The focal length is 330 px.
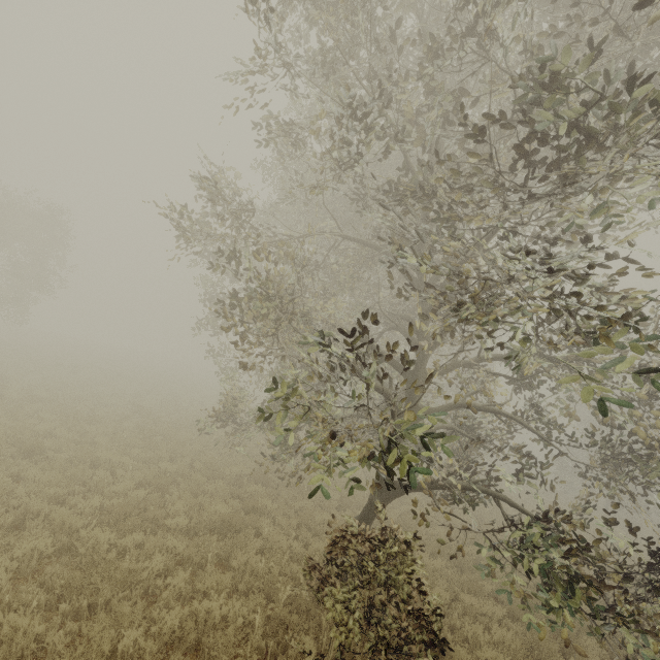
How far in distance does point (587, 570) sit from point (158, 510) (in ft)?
51.4

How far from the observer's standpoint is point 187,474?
11.2m

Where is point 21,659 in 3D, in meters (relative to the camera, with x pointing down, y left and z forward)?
(4.38, 4.11, 4.39)

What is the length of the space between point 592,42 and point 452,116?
5.38m

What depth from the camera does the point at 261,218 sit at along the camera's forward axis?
683 inches

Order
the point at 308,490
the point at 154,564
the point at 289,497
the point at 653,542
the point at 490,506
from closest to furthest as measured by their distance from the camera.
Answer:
the point at 653,542 < the point at 154,564 < the point at 289,497 < the point at 308,490 < the point at 490,506

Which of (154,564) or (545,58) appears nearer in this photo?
(545,58)

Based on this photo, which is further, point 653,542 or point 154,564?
point 154,564

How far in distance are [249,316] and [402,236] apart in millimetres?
3976

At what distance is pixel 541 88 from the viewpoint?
3555mm

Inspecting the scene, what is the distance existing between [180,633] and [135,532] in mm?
3334

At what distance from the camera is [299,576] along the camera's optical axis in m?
7.56

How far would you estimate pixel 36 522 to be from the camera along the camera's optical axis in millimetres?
6699

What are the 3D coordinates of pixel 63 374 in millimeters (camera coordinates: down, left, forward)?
(2952, 17545, 21719)

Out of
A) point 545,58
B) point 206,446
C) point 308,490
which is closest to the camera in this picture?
point 545,58

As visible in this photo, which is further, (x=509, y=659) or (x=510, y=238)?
(x=509, y=659)

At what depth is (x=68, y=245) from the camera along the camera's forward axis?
2483cm

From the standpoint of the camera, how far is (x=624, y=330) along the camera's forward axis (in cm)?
289

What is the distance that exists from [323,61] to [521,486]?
31.7 m

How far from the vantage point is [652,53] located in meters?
8.11

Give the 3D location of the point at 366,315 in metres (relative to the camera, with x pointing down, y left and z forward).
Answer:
(-0.19, -0.46, 4.11)

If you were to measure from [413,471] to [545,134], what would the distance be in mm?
3973
